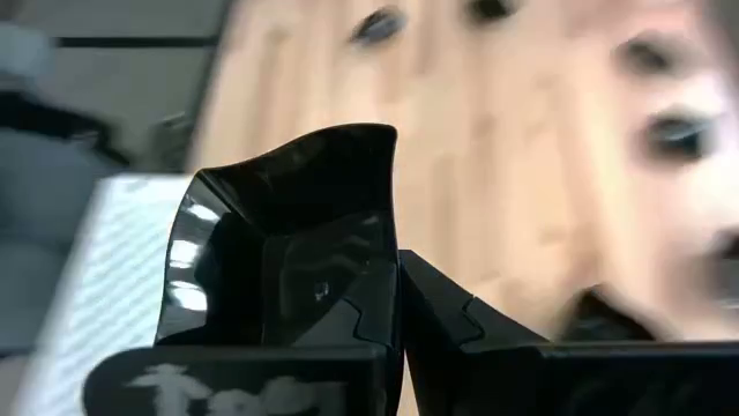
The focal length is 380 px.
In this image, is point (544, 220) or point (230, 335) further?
point (544, 220)

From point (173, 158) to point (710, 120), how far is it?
67.6 centimetres

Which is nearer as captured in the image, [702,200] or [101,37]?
[702,200]

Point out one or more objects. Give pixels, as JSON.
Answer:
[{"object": "square plate", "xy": [289, 250]}]

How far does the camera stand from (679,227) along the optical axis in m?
0.42

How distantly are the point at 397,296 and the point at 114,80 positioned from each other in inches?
75.52

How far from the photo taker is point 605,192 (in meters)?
0.45

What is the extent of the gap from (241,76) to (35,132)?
567mm

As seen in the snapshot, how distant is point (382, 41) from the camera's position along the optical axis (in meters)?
0.56

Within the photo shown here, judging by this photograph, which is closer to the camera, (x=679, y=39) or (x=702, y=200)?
(x=702, y=200)

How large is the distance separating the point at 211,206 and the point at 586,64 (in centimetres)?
56.0

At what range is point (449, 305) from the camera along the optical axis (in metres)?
0.07

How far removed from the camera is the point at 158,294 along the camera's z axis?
26.9cm

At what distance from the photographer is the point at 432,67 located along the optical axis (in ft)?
1.75

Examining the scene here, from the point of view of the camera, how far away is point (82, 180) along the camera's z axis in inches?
28.78

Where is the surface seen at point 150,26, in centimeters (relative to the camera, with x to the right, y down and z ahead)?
(-93.7, -77.5, 159.8)

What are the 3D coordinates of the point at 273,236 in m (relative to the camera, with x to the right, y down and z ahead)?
(-0.040, 0.013, 0.158)

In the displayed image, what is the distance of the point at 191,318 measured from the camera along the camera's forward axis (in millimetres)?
138
